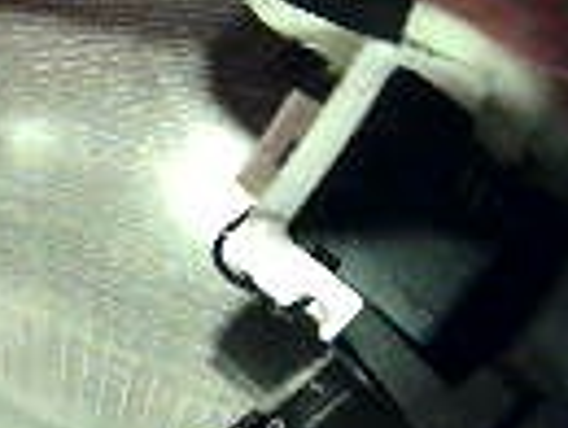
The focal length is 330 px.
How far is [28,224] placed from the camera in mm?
91

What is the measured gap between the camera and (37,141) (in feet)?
0.280

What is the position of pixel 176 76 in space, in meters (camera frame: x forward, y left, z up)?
(0.085, 0.027, 0.039)

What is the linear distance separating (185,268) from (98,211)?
0.110 ft

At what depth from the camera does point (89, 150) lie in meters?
0.088

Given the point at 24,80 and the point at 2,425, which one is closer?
the point at 24,80

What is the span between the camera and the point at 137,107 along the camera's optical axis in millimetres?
86

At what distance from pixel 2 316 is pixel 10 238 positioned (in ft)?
0.134

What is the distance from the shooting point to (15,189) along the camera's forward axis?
0.289 feet

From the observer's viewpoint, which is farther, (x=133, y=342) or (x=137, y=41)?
(x=133, y=342)

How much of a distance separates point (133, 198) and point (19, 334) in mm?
85

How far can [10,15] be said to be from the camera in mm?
75

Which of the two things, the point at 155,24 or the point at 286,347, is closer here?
the point at 155,24

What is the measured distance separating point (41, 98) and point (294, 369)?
0.123 metres

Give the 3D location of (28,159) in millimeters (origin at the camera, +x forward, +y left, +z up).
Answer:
(86, 83, 20)

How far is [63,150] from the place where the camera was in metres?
0.087

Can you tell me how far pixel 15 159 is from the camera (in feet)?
0.282

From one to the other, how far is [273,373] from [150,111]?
93 millimetres

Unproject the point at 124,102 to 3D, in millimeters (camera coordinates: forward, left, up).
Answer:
(85, 44, 34)

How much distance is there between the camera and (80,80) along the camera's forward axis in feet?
0.271

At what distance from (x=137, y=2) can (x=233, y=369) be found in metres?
0.120
